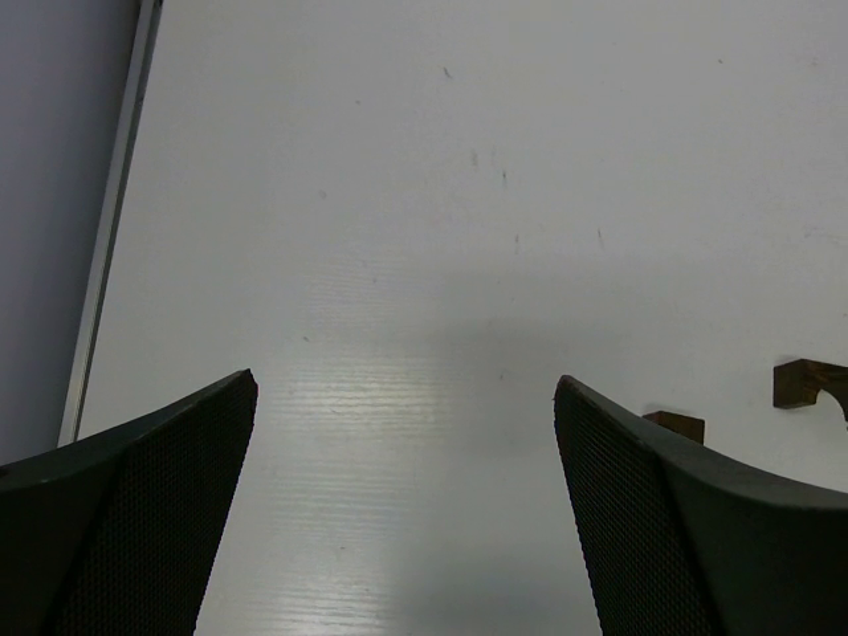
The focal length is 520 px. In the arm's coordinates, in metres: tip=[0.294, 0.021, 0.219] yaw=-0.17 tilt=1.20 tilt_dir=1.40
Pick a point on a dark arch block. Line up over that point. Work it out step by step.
Dark arch block: pixel (808, 382)
Going straight down, the gripper lands at: (414, 447)
Error right in the image ≈ 0.257 m
Error up in the image ≈ 0.041 m
Image right, in the arm's axes = (cos(yaw), sin(yaw)) = (cos(-0.17), sin(-0.17)) = (0.986, -0.169)
Image up, in the arm's axes = (-sin(yaw), cos(yaw)) = (0.169, 0.986)
Move = error right × image right + error up × image up = 0.257 × (0.986, -0.169) + 0.041 × (0.169, 0.986) = (0.260, -0.003) m
Target = tip + move = (0.294, 0.021) + (0.260, -0.003) = (0.554, 0.018) m
Length of the move = √(0.260² + (-0.003)²) = 0.260 m
Lined up to begin with (within 0.02 m)? 0.260 ≥ 0.02, so no
